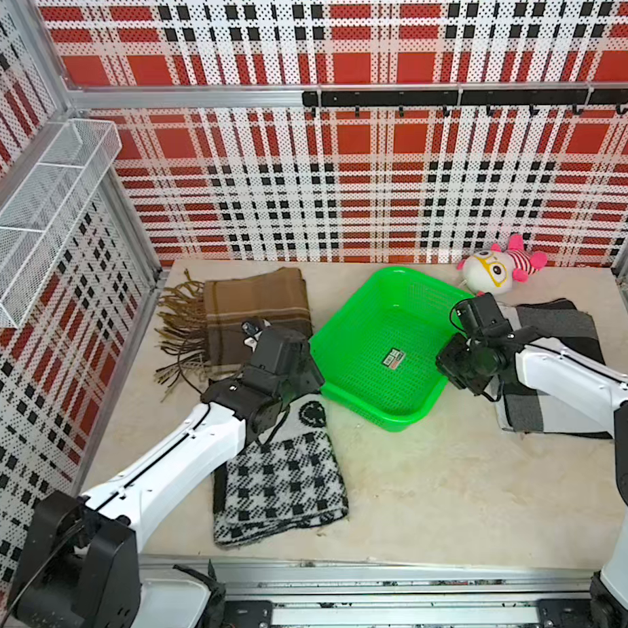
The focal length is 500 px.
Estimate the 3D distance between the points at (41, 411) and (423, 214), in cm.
87.2
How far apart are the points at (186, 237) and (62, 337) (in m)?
0.40
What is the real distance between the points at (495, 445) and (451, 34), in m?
0.74
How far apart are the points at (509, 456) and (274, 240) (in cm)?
74.1
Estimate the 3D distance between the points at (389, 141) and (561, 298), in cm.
53.1
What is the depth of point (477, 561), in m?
0.82
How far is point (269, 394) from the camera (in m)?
0.65
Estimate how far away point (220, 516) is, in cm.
83.5
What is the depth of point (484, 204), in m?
1.16
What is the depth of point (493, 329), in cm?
75.4
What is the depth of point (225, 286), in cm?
118.0
